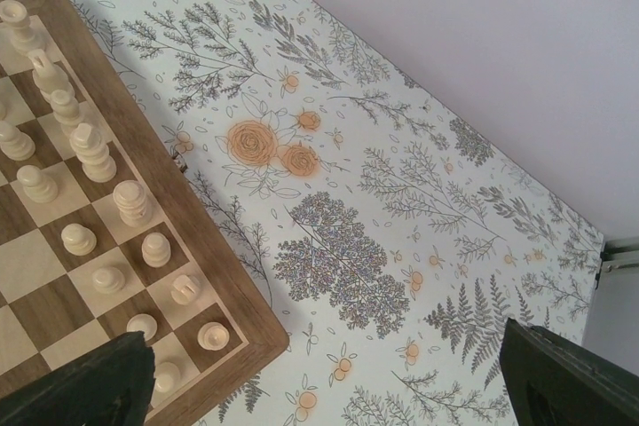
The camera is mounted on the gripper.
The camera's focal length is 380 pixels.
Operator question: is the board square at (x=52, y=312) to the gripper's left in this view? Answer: yes
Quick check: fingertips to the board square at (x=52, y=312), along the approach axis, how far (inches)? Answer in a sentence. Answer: The fingertips would draw level with the board square at (x=52, y=312) after a forward move of 3.5 in.
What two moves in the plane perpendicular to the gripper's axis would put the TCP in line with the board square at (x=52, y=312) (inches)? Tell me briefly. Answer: You'd move 6.1 in left and 2.6 in down.
